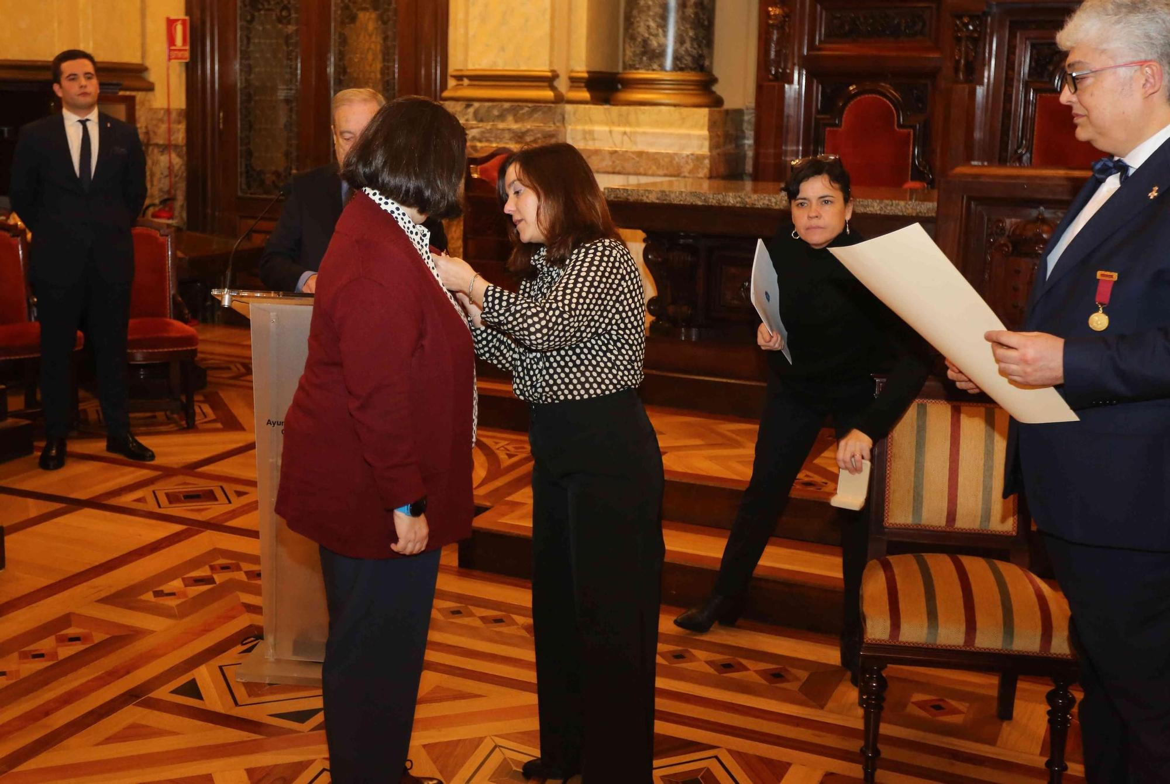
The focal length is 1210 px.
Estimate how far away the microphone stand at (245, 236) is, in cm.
302.5
